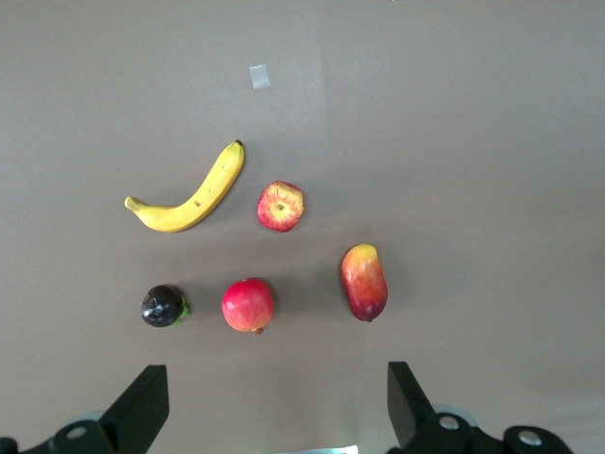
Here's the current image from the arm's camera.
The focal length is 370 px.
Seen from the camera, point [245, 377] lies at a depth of 25.1 in.
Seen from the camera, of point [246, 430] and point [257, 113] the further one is point [246, 430].
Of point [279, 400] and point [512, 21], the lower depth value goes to point [512, 21].
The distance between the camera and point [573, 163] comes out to 22.7 in.
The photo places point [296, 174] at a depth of 22.3 in.
